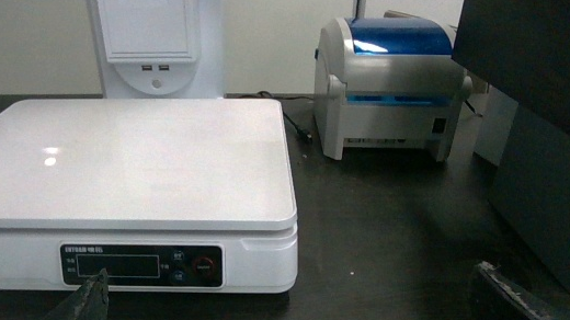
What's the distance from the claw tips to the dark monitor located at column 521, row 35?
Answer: 15.1 in
